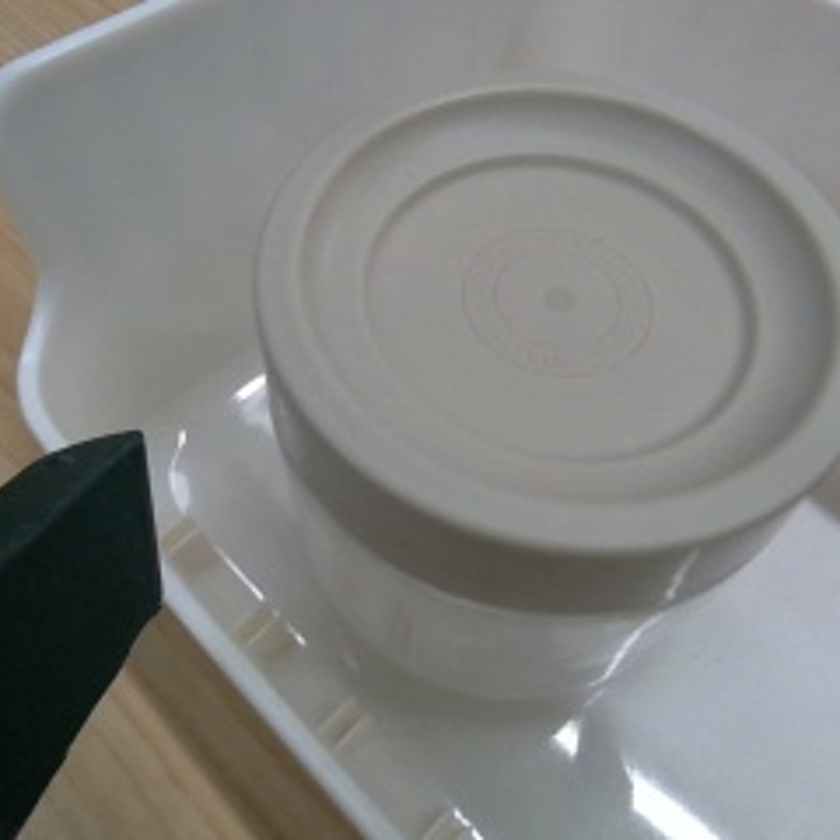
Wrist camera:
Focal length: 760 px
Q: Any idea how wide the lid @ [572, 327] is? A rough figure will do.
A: The lid @ [572, 327] is roughly 8 cm across.
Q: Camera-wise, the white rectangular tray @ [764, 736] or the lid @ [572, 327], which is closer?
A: Of the white rectangular tray @ [764, 736] and the lid @ [572, 327], nearest the camera position is the lid.
